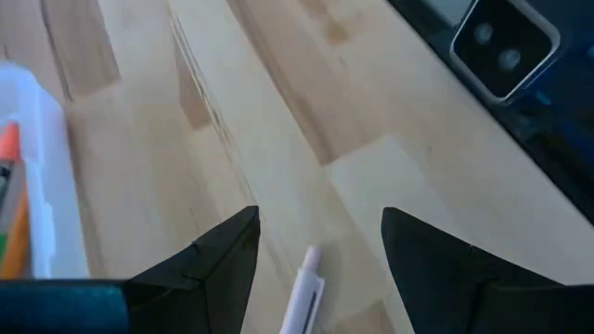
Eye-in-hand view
How far should the hand move laterally to line up with the white pen?
Answer: Best guess: 0.006 m to the left.
How far is the white pen beyond where the jaws currently end, along the gripper axis?
Answer: About 0.008 m, forward only.
From the gripper's perspective, how far above or below its aim is the white pen?
Answer: 0.036 m down.
